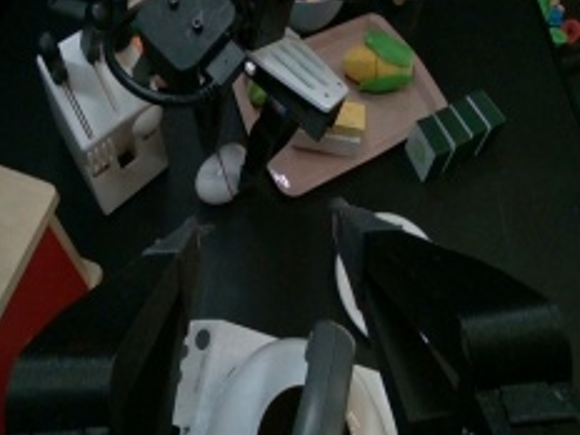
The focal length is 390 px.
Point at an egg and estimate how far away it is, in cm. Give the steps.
Location: (221, 176)
Opposite edges: (200, 168), (239, 177)
Span in the image = sqrt((239 - 200)^2 + (177 - 168)^2) = 40 px
Actual span ≈ 3.7 cm
Distance from the camera = focal length * actual span / span in the image = 390 * 3.7 / 40 = 36.1 cm
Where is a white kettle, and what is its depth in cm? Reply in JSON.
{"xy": [278, 416], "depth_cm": 19.9}
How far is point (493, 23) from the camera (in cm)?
54.6
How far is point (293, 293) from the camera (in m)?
0.357
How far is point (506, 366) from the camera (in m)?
0.071
